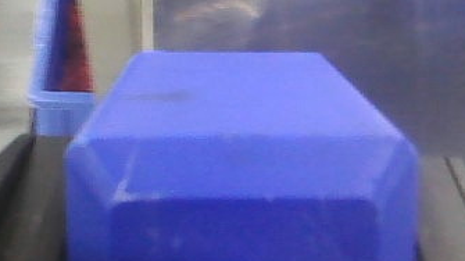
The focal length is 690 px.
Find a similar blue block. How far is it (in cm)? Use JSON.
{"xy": [242, 189], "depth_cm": 7.6}
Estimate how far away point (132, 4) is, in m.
0.659
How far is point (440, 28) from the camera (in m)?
0.506
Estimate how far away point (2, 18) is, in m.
1.820
